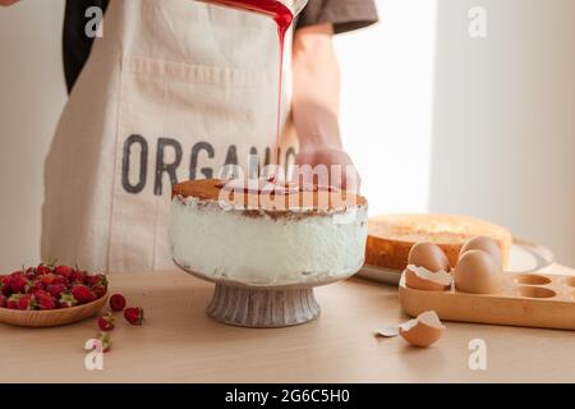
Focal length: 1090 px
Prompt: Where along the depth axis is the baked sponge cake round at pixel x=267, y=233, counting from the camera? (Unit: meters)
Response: roughly 0.95 meters

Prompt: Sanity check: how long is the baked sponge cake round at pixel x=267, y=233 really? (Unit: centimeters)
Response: roughly 17 centimeters

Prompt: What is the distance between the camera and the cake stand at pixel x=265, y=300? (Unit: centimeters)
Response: roughly 101 centimeters

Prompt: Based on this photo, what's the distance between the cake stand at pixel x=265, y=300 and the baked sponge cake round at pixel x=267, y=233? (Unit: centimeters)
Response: roughly 9 centimeters

